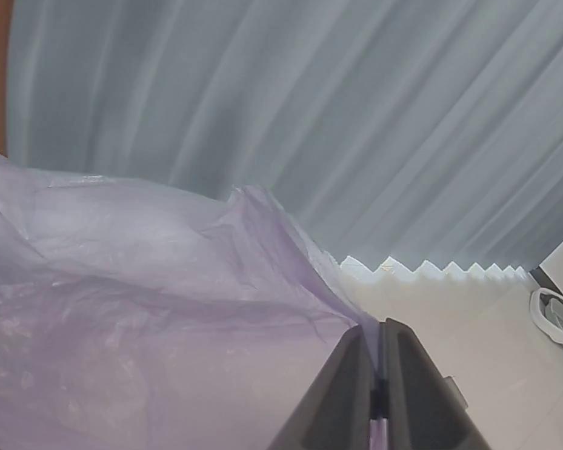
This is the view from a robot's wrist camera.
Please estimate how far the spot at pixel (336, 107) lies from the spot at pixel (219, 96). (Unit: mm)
about 239 mm
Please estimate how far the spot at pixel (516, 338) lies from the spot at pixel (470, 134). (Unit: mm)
about 1032 mm
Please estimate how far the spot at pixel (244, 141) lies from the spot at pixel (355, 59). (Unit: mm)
about 273 mm
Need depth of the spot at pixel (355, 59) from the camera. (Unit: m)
about 0.554 m
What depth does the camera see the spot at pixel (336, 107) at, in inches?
about 24.4 in
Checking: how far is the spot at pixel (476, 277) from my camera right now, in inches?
about 53.7 in
